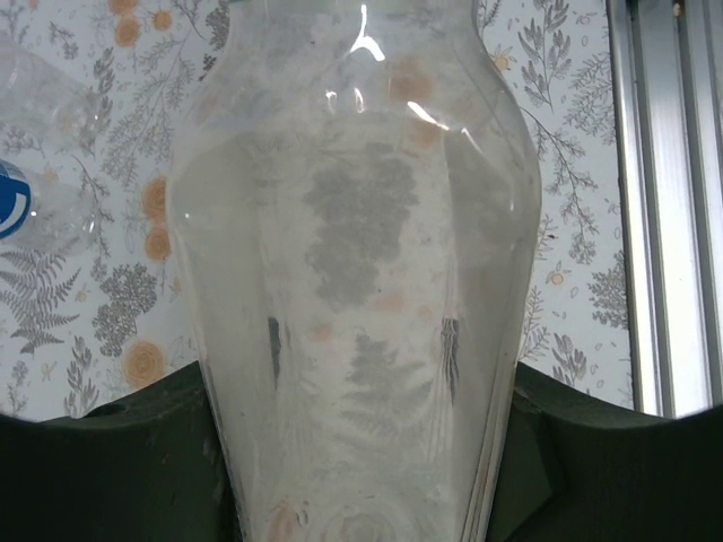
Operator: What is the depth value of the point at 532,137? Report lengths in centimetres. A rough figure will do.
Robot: Approx. 33 cm.
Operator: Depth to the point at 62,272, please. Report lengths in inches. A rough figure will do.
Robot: Approx. 16 in.
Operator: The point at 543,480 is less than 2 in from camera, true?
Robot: No.
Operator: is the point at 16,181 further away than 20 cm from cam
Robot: Yes.
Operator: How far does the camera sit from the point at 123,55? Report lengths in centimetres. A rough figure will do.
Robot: Approx. 42 cm.
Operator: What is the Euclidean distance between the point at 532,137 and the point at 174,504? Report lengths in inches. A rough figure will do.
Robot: Approx. 13 in.
